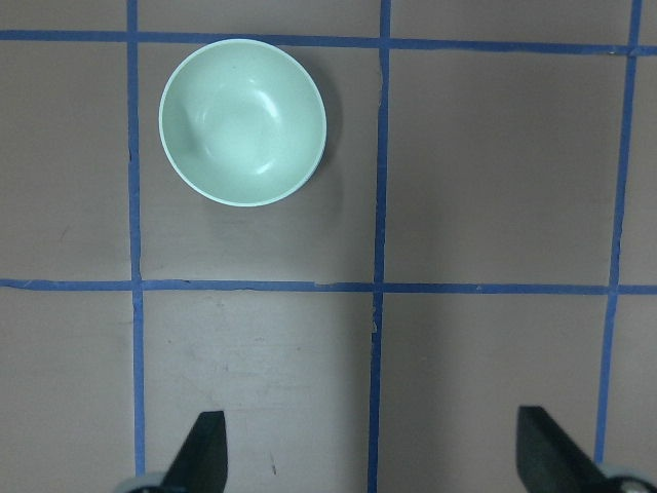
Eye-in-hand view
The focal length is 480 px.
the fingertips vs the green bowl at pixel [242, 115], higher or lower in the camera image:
Lower.
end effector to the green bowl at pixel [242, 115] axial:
31.0cm.
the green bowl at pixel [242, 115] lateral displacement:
9.9cm to the left.
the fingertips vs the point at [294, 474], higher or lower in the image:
Higher.
